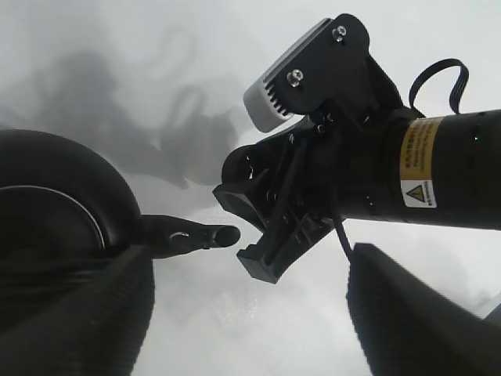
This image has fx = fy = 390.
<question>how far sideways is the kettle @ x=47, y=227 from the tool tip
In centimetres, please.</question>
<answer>Approximately 10.0 centimetres left.</answer>
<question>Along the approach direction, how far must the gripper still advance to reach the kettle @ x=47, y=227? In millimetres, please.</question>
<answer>Something like 73 millimetres.</answer>
